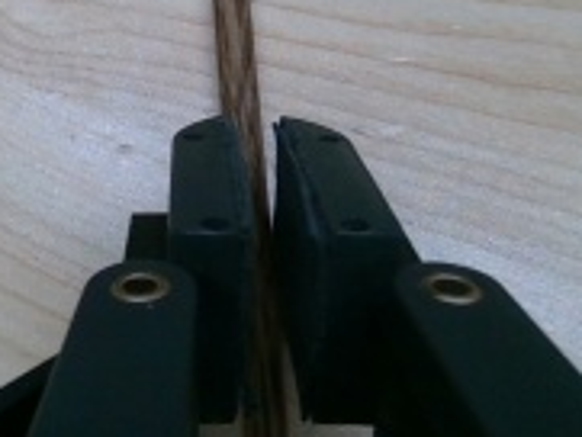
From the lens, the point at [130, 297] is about 69 millimetres away.
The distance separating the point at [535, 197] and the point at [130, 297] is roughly 78 millimetres.
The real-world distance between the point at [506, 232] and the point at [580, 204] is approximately 14 millimetres.
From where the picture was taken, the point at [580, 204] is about 122 millimetres away.
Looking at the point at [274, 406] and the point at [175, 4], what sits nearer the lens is the point at [274, 406].
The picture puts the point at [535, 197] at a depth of 122 millimetres.
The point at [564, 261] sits 118 millimetres from the camera.
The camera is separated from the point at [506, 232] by 119 millimetres.
